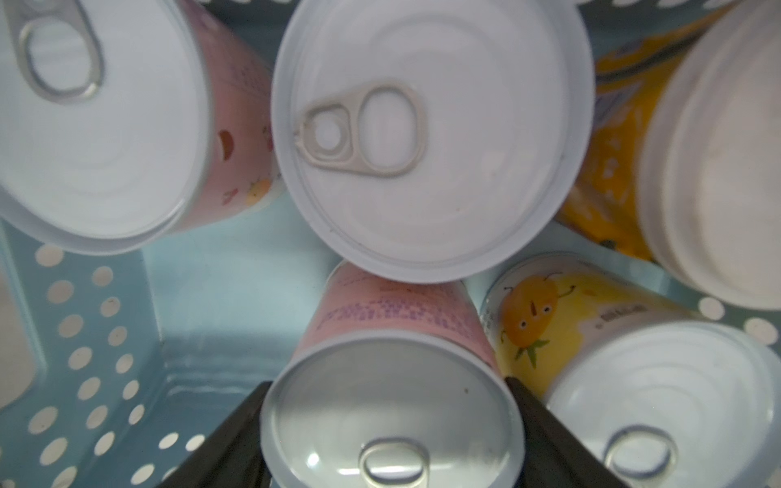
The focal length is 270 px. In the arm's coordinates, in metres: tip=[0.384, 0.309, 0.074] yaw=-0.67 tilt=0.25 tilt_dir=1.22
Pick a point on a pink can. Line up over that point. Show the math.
Pink can: at (389, 406)
Where the gripper would land: (387, 394)
Gap right in the picture ≈ 0.002 m
Gap up in the picture ≈ 0.015 m, after correcting for the viewing angle (in raw pixels, the point is below the landing spot)
Picture right, in the arm's axes = (cos(yaw), sin(yaw)) = (cos(-0.67), sin(-0.67)) = (0.784, -0.621)
Picture up, in the arm's axes = (-sin(yaw), cos(yaw)) = (0.621, 0.784)
Move = gap right * picture right + gap up * picture up = 0.002 * (0.784, -0.621) + 0.015 * (0.621, 0.784) = (0.011, 0.011) m
New position = tip + move = (0.384, 0.309) + (0.011, 0.011) = (0.395, 0.320) m
Distance to move = sqrt(0.011^2 + 0.011^2) = 0.016 m
Lined up already (within 0.02 m)? 0.016 < 0.02, so yes
